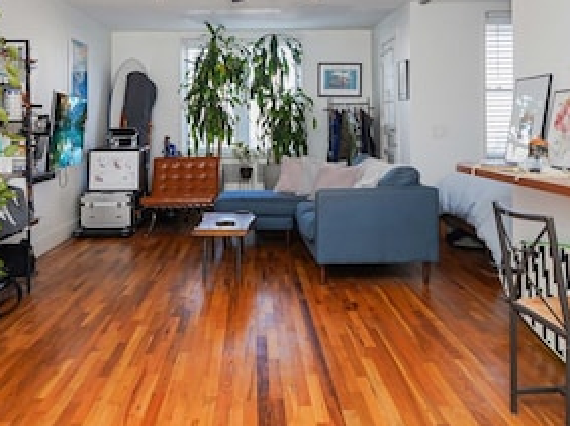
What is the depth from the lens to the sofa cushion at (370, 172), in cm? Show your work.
Edges: (355, 167), (394, 167)
True size across the line of sight ≈ 35.2 cm
Size in pixels = 394 − 355 = 39 px
Focal length ≈ 570 px
Distance = focal length × true size / size in pixels = 570 × 35.2 / 39 = 514.5 cm
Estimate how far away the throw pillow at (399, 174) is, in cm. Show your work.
Edges: (377, 181), (421, 179)
True size across the line of sight ≈ 34.2 cm
Size in pixels = √((421 − 377)² + (181 − 179)²) = 44 px
Distance = focal length × true size / size in pixels = 570 × 34.2 / 44 = 443.0 cm
